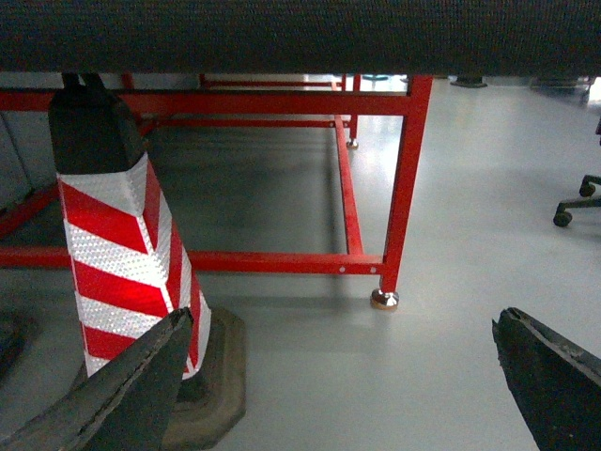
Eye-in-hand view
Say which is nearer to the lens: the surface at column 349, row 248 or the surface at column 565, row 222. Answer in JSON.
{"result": "surface at column 349, row 248"}

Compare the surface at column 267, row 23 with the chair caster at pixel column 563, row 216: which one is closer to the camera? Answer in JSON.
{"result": "surface at column 267, row 23"}

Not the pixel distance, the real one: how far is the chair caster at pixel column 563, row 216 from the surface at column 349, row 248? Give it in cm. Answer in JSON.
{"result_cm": 94.1}

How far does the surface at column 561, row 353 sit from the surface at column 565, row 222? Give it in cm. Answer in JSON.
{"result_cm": 164.2}

